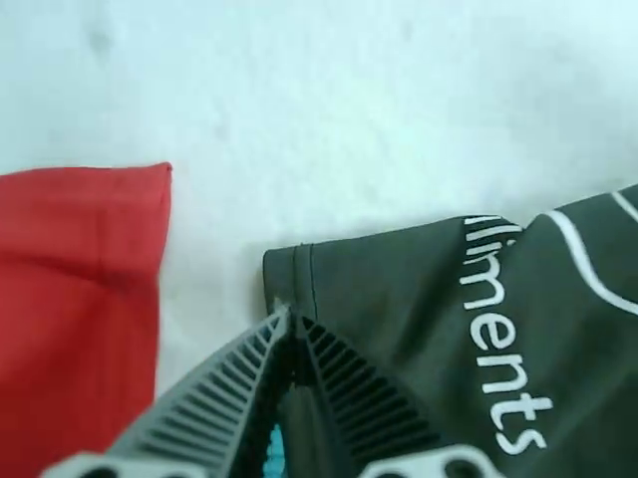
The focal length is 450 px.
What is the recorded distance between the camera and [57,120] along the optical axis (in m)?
0.203

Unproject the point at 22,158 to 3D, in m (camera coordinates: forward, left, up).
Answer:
(0.203, 0.134, 0.037)

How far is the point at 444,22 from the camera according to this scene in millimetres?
183

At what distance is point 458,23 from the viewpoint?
0.598 feet

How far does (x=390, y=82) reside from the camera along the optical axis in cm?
18.4

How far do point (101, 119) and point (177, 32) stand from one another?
0.051 m

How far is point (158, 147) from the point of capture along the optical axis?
0.638 feet

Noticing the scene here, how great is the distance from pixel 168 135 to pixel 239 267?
0.215ft

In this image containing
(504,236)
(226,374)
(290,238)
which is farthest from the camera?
(290,238)

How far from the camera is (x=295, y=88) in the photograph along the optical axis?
189 mm

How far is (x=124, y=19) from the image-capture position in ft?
0.667

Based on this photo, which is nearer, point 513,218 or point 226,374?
point 226,374

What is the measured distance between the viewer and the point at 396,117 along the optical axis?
18.2 centimetres

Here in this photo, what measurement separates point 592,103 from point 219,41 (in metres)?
0.153

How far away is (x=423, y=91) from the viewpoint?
18.1cm

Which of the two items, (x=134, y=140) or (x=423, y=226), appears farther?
(x=134, y=140)

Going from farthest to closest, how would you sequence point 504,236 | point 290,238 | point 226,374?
point 290,238
point 504,236
point 226,374

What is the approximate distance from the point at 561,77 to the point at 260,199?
12.7 centimetres

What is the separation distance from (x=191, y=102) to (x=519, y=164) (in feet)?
0.450

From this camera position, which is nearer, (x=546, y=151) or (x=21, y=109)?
(x=546, y=151)

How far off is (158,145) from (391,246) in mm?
110

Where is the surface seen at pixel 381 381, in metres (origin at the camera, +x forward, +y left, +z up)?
(0.099, -0.014, -0.031)

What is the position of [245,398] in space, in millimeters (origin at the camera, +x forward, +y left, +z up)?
(95, 16, -33)
